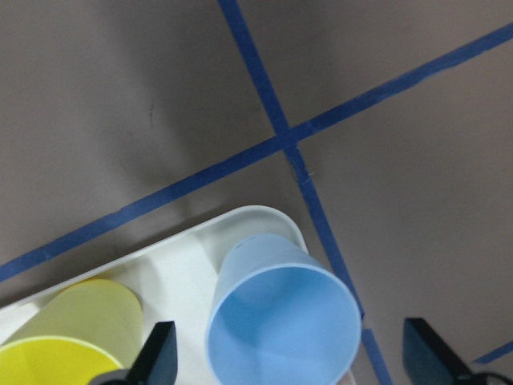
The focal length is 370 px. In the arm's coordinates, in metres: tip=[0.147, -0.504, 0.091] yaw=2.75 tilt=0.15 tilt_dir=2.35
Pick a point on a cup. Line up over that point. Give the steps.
Cup: pixel (86, 334)
Where the gripper would land: (257, 252)
Offset right in the image ~ -0.094 m
Offset up in the image ~ -0.013 m
Image right, in the arm's axes = (cos(yaw), sin(yaw)) = (cos(2.75), sin(2.75)) = (-0.924, 0.382)
Image up, in the arm's axes = (-sin(yaw), cos(yaw)) = (-0.382, -0.924)
Move = offset right * image right + offset up * image up = -0.094 * (-0.924, 0.382) + (-0.013) * (-0.382, -0.924) = (0.092, -0.024) m
New position = tip + move = (0.147, -0.504) + (0.092, -0.024) = (0.239, -0.528) m
Distance to move = sqrt(0.092**2 + (-0.024)**2) = 0.095 m
Lined up to begin with (within 0.02 m)? 0.095 >= 0.02, so no
